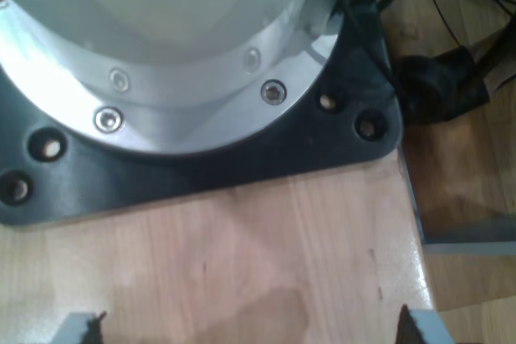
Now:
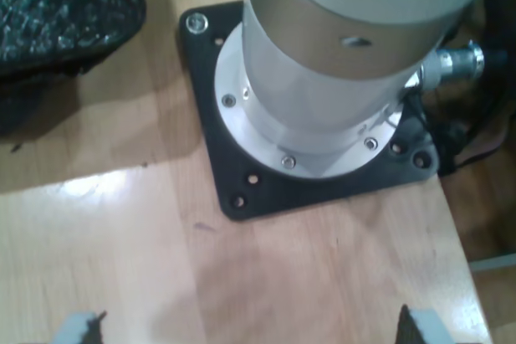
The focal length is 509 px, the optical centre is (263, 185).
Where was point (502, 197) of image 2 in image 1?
[503, 156]
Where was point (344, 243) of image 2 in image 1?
[218, 273]
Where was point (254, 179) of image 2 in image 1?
[54, 148]
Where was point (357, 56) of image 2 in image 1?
moved
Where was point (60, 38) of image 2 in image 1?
out of view
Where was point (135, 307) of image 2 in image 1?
out of view
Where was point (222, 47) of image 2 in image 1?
out of view
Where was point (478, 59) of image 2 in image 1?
out of view
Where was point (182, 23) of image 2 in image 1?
out of view
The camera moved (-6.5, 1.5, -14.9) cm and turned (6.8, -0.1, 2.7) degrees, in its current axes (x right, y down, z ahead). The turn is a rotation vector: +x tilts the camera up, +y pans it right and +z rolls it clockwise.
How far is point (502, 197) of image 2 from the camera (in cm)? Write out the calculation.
Match in image 1: (503, 156)
Lens distortion: small
Without the rotation = (503, 156) rotated by (-6.8, 0.1, -2.7) degrees = (504, 205)
Shift in y = 205 - 197 = 8 px, too small to triangulate
Estimated depth: about 116.3 cm
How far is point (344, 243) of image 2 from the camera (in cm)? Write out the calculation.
Match in image 1: (218, 273)
Lens distortion: small
Without the rotation = (218, 273) rotated by (-6.8, 0.1, -2.7) degrees = (223, 339)
Shift in x = 223 - 344 = -121 px
Pixels from centre = 223 - 263 = -40 px
Depth = (focal length * move right - pixels from centre * move ahead) / shift = (509 * (-6.5) - (-40) * (-14.9)) / (-121) = (-3308.5 - 596) / (-121) = -3904.5 / (-121) = 32.3 cm
